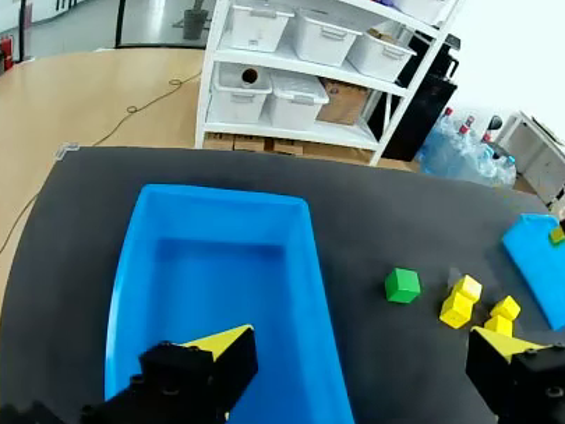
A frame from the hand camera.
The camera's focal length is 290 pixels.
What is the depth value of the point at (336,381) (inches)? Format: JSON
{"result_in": 7.2}

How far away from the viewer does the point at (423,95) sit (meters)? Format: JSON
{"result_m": 1.565}

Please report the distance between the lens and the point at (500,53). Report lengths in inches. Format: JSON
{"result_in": 66.3}

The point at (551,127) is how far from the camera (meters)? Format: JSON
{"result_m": 2.089}

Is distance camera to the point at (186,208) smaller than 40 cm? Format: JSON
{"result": true}

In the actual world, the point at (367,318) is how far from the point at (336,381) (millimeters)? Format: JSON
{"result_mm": 127}

